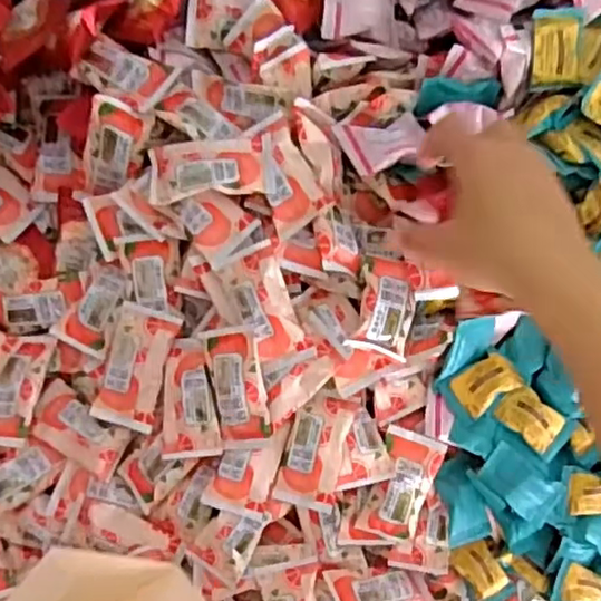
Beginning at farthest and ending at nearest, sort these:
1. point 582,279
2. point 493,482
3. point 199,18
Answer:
1. point 199,18
2. point 493,482
3. point 582,279

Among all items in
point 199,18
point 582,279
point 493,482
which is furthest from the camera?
point 199,18

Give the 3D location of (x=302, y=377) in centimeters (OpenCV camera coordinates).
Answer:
(0.3, 4.9, 45.1)

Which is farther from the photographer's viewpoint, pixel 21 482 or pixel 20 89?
pixel 20 89

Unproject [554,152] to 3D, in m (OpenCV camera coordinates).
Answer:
(0.165, -0.094, 0.478)

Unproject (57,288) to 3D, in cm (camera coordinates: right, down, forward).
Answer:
(-15.5, -0.5, 50.3)

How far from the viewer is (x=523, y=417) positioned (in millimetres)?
460

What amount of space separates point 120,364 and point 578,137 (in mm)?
325

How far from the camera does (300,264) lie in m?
0.461

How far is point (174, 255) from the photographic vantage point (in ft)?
1.583

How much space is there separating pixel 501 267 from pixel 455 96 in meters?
0.170

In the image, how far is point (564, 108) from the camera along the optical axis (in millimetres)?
477

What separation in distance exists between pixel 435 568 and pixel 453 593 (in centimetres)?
3.5

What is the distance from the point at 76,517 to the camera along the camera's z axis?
471 millimetres

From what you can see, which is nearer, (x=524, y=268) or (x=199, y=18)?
(x=524, y=268)

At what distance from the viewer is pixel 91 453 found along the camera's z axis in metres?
0.475

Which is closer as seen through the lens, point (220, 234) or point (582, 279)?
point (582, 279)

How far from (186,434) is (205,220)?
13.1 centimetres

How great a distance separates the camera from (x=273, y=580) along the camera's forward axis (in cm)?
45.2

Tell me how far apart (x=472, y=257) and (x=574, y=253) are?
4.9 centimetres

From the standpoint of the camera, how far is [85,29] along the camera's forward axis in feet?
1.615

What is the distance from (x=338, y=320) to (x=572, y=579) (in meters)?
0.240

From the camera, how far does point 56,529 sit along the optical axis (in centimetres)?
47.5
